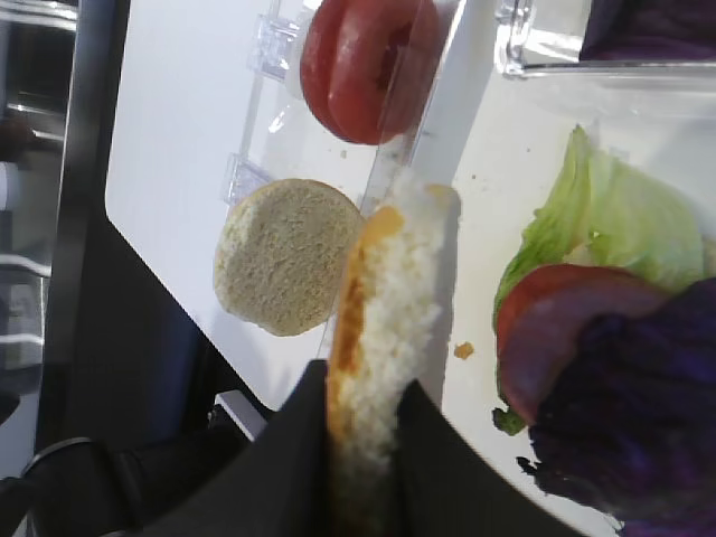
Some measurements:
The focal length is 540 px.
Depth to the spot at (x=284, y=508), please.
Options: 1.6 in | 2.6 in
2.6 in
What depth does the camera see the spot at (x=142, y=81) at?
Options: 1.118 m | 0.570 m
0.570 m
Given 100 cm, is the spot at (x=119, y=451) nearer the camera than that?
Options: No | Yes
Yes
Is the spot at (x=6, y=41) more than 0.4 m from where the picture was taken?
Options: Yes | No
Yes
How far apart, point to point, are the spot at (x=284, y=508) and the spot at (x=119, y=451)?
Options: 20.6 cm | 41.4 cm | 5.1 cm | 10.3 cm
41.4 cm
